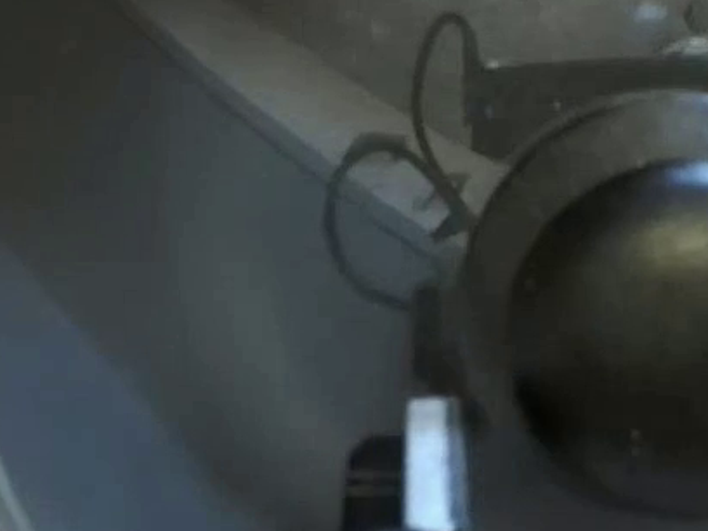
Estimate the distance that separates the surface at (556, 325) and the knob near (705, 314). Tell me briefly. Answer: Around 0.7 in, point to point.
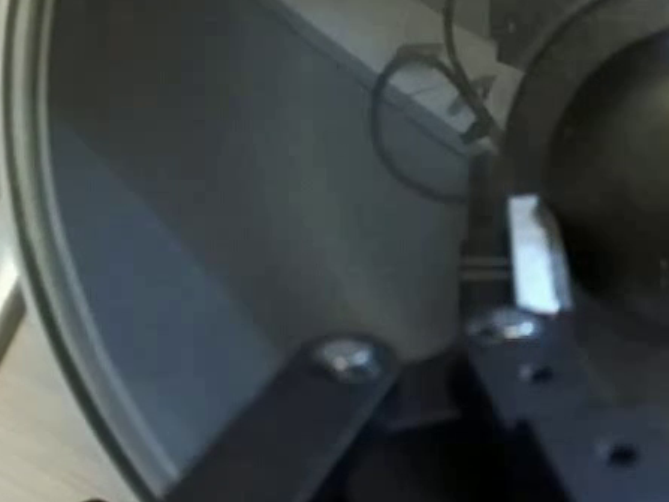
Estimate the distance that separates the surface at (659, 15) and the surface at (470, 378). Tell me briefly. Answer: Around 2.5 in, point to point.
